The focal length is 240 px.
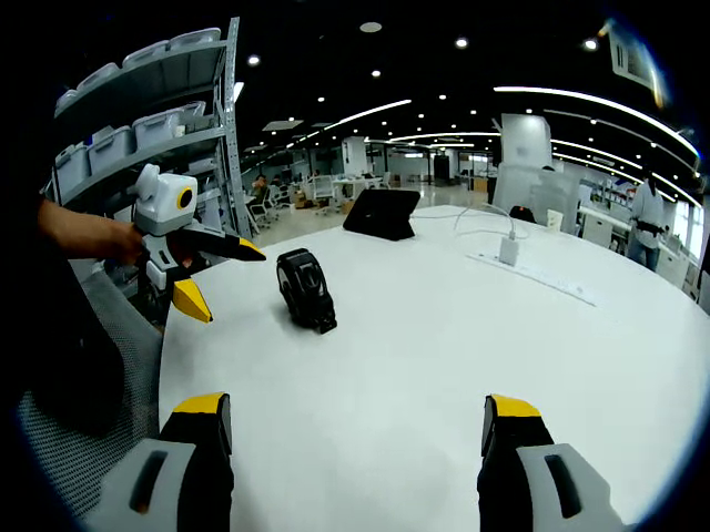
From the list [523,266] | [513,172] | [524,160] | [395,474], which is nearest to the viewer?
[395,474]

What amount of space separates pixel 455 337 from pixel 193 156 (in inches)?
59.05

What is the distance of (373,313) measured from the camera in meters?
0.305

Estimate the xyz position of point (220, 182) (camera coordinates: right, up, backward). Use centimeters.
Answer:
(-87.3, 63.7, -121.1)

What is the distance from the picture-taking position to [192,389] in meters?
0.193

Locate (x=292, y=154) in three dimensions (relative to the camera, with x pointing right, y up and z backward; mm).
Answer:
(-1627, 3186, -5077)

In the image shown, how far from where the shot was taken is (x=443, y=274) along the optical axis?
0.391 metres

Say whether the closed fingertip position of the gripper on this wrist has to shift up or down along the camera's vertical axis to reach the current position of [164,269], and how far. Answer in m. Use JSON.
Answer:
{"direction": "up", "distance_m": 0.073}

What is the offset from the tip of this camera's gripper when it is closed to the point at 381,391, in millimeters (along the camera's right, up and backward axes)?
(17, -36, -69)

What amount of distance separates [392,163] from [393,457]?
5.815 metres

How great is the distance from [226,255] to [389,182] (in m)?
5.321

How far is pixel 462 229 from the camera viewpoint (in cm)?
64.3

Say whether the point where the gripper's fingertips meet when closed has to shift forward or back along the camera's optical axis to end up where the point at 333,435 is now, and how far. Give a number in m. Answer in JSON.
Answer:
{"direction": "forward", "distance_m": 0.031}

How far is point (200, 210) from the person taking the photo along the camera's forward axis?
0.918 m

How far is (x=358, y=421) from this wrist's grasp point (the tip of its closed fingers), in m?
0.066

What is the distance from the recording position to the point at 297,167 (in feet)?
17.033

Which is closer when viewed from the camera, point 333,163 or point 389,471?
point 389,471

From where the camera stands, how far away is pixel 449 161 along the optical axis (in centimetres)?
478.9

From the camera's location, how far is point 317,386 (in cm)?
20.4

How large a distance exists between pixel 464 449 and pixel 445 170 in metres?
5.798

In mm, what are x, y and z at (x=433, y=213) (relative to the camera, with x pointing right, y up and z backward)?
(298, 273, -868)

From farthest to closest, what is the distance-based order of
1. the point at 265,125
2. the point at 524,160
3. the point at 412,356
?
the point at 265,125 > the point at 524,160 > the point at 412,356

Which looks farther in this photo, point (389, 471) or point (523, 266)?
point (523, 266)

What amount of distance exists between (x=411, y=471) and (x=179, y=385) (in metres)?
0.257

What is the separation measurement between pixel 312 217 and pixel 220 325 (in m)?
4.161

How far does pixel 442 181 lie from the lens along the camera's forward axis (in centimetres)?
492.9

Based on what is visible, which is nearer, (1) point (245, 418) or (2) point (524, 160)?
(1) point (245, 418)
